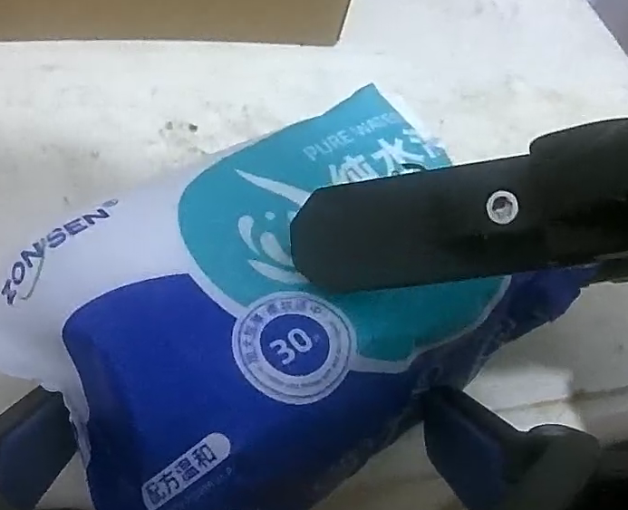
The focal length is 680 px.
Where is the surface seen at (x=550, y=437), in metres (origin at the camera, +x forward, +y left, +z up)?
(0.099, -0.037, -0.028)

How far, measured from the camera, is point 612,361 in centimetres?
23.5

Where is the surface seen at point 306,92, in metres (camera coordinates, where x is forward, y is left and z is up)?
(0.285, 0.003, 0.069)

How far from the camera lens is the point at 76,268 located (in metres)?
0.13

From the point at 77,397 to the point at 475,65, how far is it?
0.27 m

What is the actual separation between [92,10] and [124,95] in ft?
0.14

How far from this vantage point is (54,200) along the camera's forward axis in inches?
8.95

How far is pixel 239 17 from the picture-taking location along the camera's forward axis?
0.28 m

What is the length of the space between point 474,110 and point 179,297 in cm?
21.4

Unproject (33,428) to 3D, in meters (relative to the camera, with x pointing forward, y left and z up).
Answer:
(0.111, 0.049, -0.031)

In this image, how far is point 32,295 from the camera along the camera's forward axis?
129mm

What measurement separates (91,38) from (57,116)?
0.162 feet

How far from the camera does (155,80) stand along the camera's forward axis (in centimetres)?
27.2

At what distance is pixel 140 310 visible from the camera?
0.12 metres

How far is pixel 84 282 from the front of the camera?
12.7cm

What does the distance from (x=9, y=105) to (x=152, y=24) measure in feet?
0.24

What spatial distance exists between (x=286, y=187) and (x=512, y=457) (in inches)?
2.89

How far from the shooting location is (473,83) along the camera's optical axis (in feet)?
1.03
